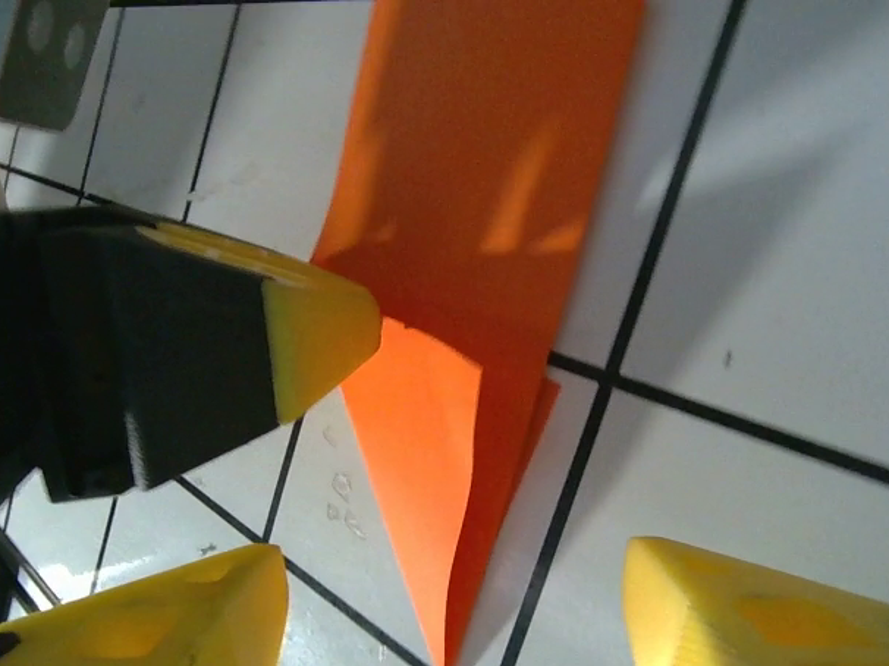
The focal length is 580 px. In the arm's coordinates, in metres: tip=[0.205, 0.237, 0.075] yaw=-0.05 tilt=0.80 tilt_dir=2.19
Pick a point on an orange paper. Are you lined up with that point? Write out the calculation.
Orange paper: at (478, 140)
Spot straight below the gripper: (590, 519)
Error right in the image ≈ -0.025 m
Error up in the image ≈ 0.109 m
Image right, in the arm's axes = (cos(yaw), sin(yaw)) = (cos(-0.05), sin(-0.05)) = (0.999, -0.050)
Image up, in the arm's axes = (-sin(yaw), cos(yaw)) = (0.050, 0.999)
Move = error right × image right + error up × image up = -0.025 × (0.999, -0.050) + 0.109 × (0.050, 0.999) = (-0.020, 0.110) m
New position = tip + move = (0.205, 0.237) + (-0.020, 0.110) = (0.185, 0.347) m
Length of the move = √((-0.020)² + 0.110²) = 0.112 m
Lined up (within 0.02 m)? 0.112 ≥ 0.02, so no
